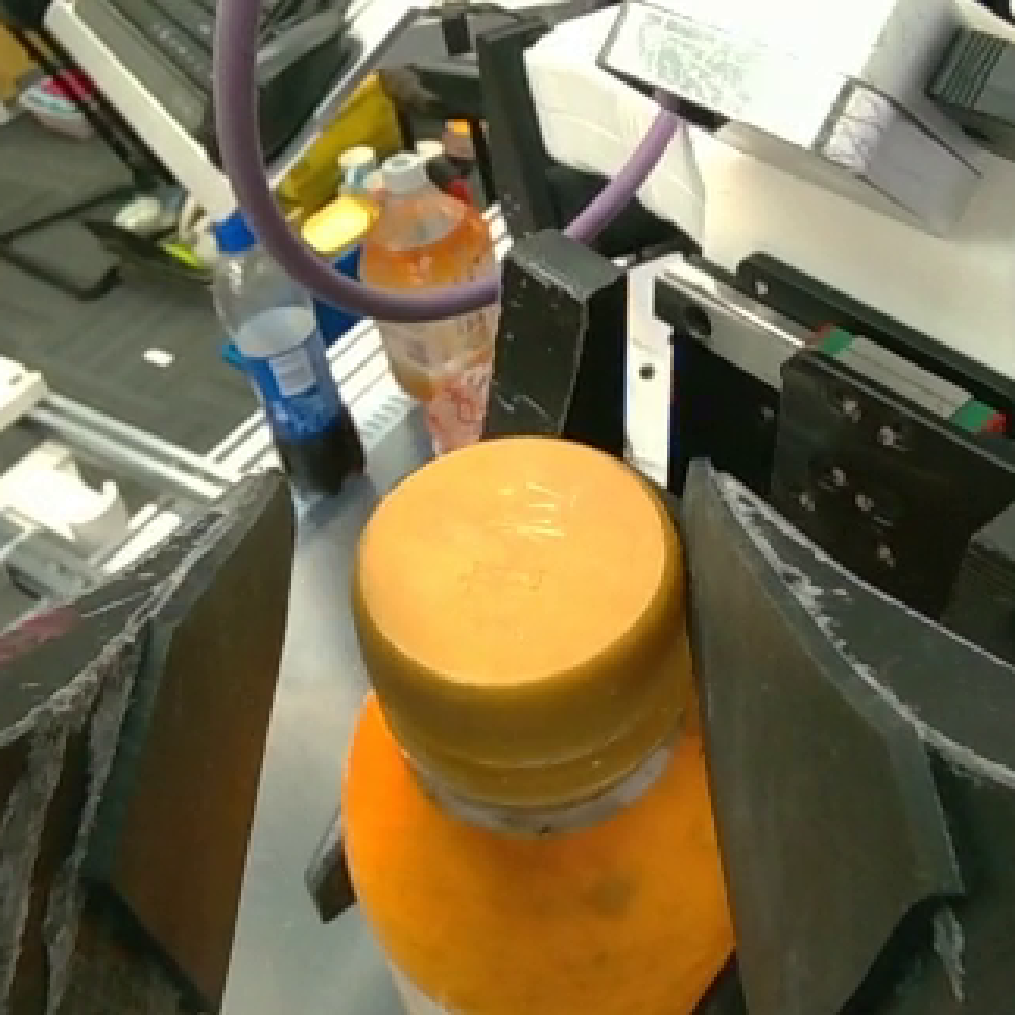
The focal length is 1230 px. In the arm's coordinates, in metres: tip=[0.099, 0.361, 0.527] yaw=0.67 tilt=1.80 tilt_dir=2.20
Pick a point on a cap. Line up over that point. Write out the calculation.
Cap: pixel (521, 571)
Spot straight below the gripper: (491, 517)
Offset right in the picture ≈ 0.003 m
Offset up in the picture ≈ -0.009 m
Picture right, in the arm's axes = (cos(yaw), sin(yaw)) = (cos(0.67), sin(0.67)) = (0.784, 0.621)
Picture up, in the arm's axes = (-sin(yaw), cos(yaw)) = (-0.621, 0.784)
Move = offset right · picture right + offset up · picture up = 0.003 · (0.784, 0.621) + (-0.009) · (-0.621, 0.784) = (0.008, -0.005) m
Target = tip + move = (0.099, 0.361) + (0.008, -0.005) = (0.107, 0.356) m
Length of the move = √(0.008² + (-0.005)²) = 0.009 m
Lined up already (within 0.02 m)? 0.009 < 0.02, so yes
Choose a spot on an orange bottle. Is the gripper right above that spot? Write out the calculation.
Orange bottle: pixel (527, 803)
Spot straight below the gripper: (491, 517)
Offset right in the picture ≈ 0.000 m
Offset up in the picture ≈ -0.026 m
Picture right, in the arm's axes = (cos(yaw), sin(yaw)) = (cos(0.67), sin(0.67)) = (0.784, 0.621)
Picture up, in the arm's axes = (-sin(yaw), cos(yaw)) = (-0.621, 0.784)
Move = offset right · picture right + offset up · picture up = 0.000 · (0.784, 0.621) + (-0.026) · (-0.621, 0.784) = (0.016, -0.020) m
Target = tip + move = (0.099, 0.361) + (0.016, -0.020) = (0.115, 0.341) m
Length of the move = √(0.016² + (-0.020)²) = 0.026 m
Lined up (within 0.02 m)? 0.026 ≥ 0.02, so no
